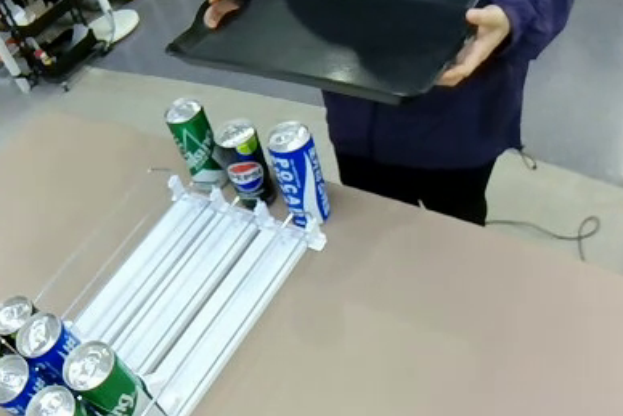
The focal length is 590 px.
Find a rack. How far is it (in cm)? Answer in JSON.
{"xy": [179, 304], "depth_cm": 75.3}
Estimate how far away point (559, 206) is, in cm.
155.6
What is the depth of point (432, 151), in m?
0.788
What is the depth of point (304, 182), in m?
0.653
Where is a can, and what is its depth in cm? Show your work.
Pixel: (293, 148)
Edge pixels: (276, 179), (320, 167)
Size in pixels = sqrt((320 - 276)^2 + (179 - 167)^2) = 46 px
True size: about 5.1 cm
Depth = focal length * true size / size in pixels = 590 * 5.1 / 46 = 65.4 cm
